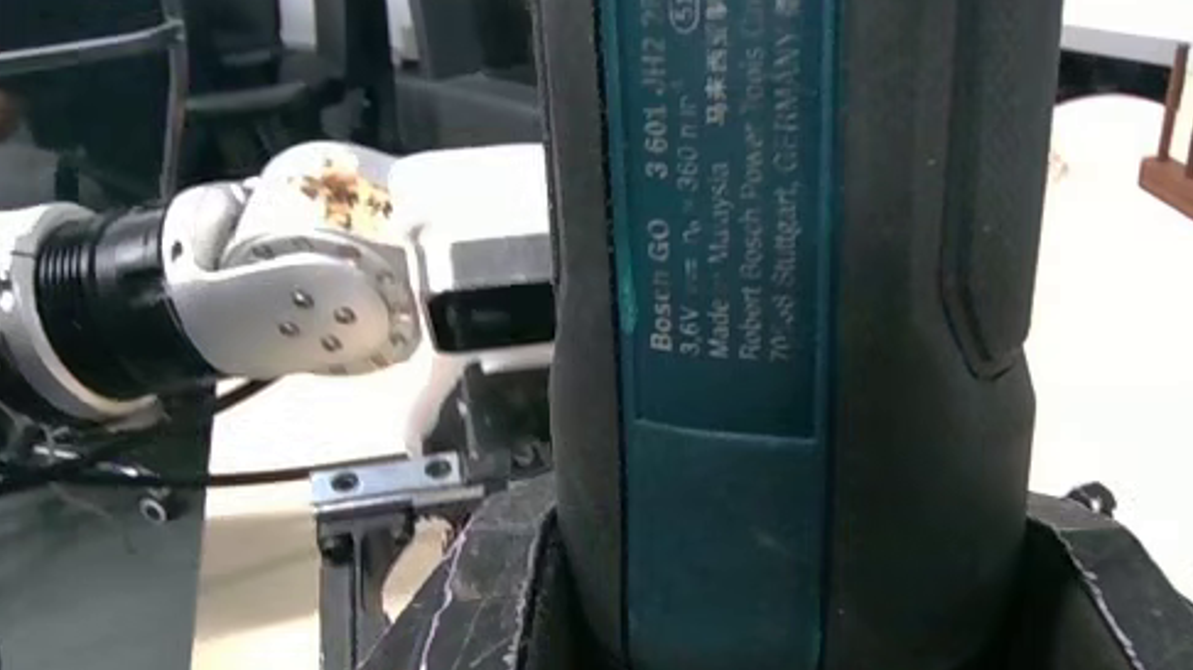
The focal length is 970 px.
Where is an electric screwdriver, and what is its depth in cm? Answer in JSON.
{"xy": [801, 8], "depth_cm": 5.7}
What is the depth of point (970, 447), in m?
0.07
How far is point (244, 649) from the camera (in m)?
0.30
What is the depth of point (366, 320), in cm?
26.8
